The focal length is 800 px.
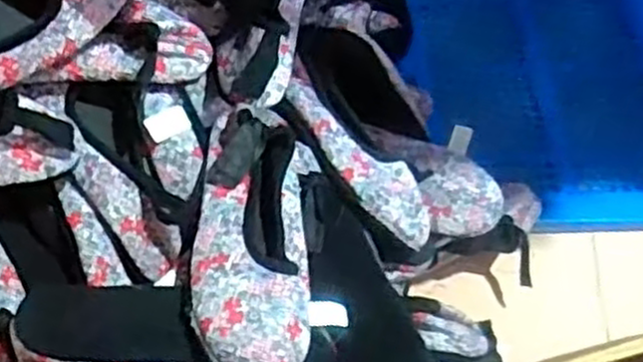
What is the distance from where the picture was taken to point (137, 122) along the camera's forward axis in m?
0.655

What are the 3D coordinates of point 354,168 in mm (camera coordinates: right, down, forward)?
(29, -11, 735)

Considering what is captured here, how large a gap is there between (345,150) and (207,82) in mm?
148

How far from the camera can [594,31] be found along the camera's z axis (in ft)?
4.010

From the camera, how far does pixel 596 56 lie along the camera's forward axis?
119.3 centimetres

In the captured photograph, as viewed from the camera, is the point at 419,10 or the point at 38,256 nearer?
the point at 38,256

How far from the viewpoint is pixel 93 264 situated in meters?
0.625

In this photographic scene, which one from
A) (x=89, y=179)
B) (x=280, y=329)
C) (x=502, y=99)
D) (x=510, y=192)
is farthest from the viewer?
(x=502, y=99)

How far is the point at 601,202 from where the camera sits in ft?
3.361

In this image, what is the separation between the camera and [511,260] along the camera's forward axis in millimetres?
989

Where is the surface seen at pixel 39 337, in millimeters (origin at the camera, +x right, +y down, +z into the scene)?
(-194, 107, 528)

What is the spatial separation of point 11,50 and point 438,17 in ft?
2.530

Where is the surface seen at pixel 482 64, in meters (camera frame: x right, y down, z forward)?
(0.227, -0.164, 1.186)

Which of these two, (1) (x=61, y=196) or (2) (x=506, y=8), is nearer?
(1) (x=61, y=196)

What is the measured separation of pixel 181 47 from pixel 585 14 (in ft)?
2.561

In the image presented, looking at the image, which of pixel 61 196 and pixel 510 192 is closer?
pixel 61 196

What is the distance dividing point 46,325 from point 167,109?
220 millimetres

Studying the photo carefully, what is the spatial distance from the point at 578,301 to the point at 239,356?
0.558 metres

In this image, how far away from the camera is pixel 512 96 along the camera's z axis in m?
1.154

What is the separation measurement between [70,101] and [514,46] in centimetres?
74.6

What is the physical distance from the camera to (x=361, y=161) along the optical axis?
2.438 ft

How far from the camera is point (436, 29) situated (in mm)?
1209

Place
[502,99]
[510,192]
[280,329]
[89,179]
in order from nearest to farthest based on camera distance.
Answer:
[280,329] < [89,179] < [510,192] < [502,99]
